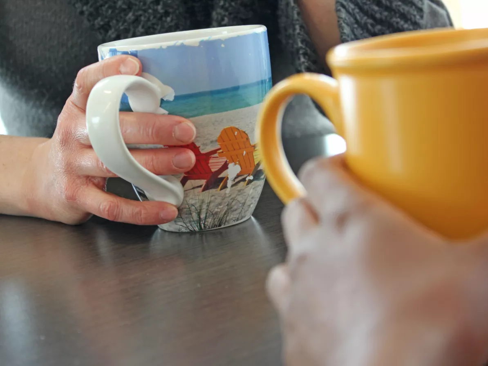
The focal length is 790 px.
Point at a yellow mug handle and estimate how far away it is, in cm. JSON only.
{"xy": [274, 127], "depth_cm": 34.7}
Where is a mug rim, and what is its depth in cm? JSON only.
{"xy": [182, 37], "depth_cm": 46.3}
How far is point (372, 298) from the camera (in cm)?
28.0
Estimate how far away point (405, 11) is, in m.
0.502
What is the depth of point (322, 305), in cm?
29.1
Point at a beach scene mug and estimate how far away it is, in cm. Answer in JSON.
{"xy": [202, 98], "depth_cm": 41.3}
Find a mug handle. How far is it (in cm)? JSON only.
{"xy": [115, 138], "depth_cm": 39.0}
